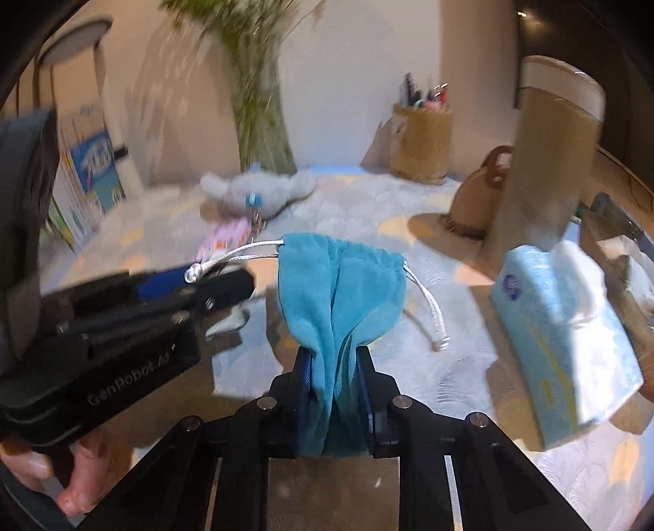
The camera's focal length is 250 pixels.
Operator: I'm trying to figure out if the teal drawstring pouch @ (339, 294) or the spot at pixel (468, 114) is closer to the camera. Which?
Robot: the teal drawstring pouch @ (339, 294)
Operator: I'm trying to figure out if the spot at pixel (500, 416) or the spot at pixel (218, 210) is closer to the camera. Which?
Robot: the spot at pixel (500, 416)
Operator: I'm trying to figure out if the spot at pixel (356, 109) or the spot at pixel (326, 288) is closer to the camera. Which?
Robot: the spot at pixel (326, 288)
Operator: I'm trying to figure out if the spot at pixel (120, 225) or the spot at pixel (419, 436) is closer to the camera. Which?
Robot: the spot at pixel (419, 436)
